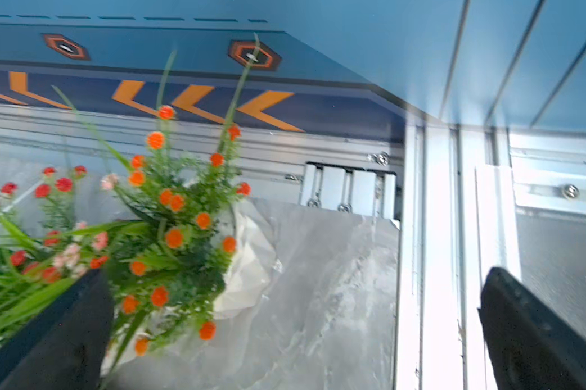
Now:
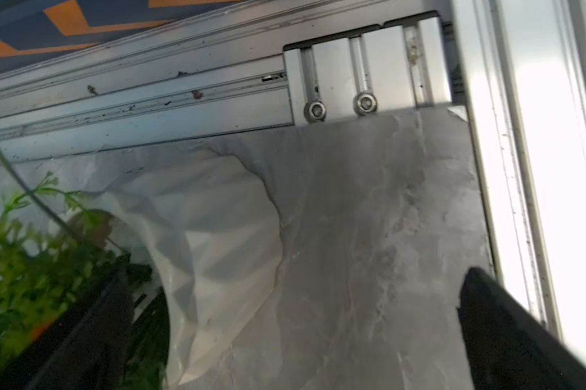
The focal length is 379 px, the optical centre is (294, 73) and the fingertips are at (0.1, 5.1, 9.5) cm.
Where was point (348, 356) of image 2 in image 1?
[291, 365]
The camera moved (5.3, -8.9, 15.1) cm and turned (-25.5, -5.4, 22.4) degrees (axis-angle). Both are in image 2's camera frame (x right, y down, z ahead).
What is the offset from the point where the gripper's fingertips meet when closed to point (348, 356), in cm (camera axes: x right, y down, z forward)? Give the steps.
Same point in image 1: (291, 365)
Lens distortion: small
With the camera's turn undone = (291, 365) rotated by (25.5, 5.4, -22.4) degrees = (387, 137)
Shift in y = 137 - 356 = -219 px
Pixels from centre = 137 - 73 = 64 px
Depth = (focal length * move down - pixels from centre * move ahead) / shift = (379 * (-8.9) - 64 * 15.1) / (-219) = (-3373.1 - 966.4) / (-219) = -4339.5 / (-219) = 19.8 cm
Right of the camera: about 2.9 cm
Down from the camera: about 13.8 cm
Offset = (right, down, depth) - fingertips = (2.9, 13.8, 19.8) - (0.1, 5.1, 9.5) = (2.8, 8.7, 10.3) cm
Would closing now pinch that exact spot? no
